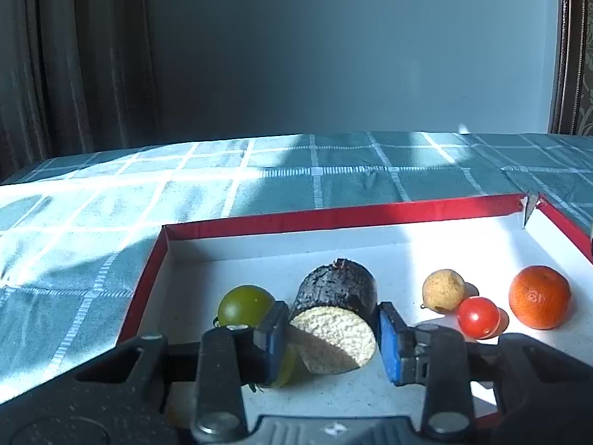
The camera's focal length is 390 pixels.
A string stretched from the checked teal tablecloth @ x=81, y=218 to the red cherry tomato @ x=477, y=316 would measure 39.0cm.
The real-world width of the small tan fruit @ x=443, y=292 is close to 2.7cm.
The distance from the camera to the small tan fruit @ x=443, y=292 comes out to 23.3cm.
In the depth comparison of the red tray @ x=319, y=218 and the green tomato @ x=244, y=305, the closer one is the green tomato.
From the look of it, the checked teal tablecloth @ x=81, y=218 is 36.1cm from the camera.
